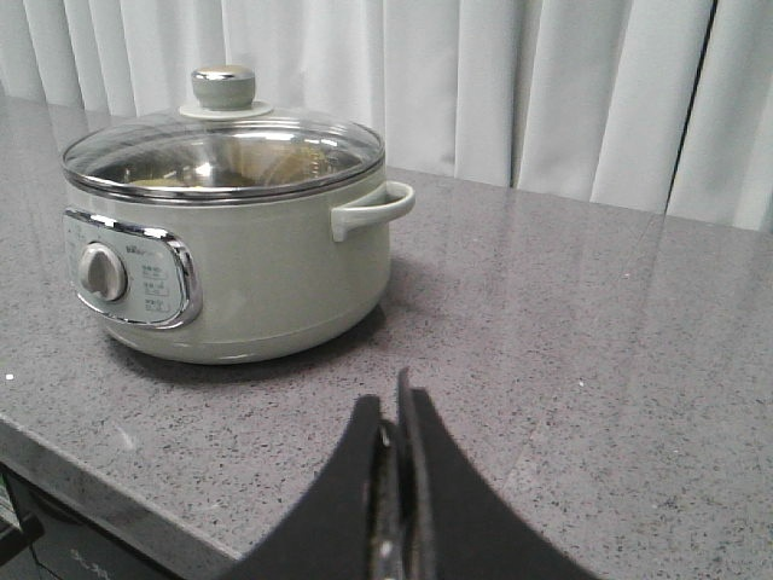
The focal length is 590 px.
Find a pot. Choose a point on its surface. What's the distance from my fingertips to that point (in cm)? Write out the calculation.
Where the fingertips would meet: at (398, 439), depth ~ 11.7 cm
Pot: at (230, 216), depth ~ 36.6 cm
Forward = object depth - fingertip depth = 36.6 - 11.7 = 24.9 cm
Right of the fingertips ~ -9.7 cm
Down from the fingertips ~ -6.8 cm
Straight-line distance = sqrt(forward**2 + right**2 + down**2) = sqrt(24.9**2 + (-9.7)**2 + (-6.8)**2) = 27.6 cm
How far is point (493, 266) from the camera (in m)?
0.602
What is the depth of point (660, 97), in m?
0.689
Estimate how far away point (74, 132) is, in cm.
106.7
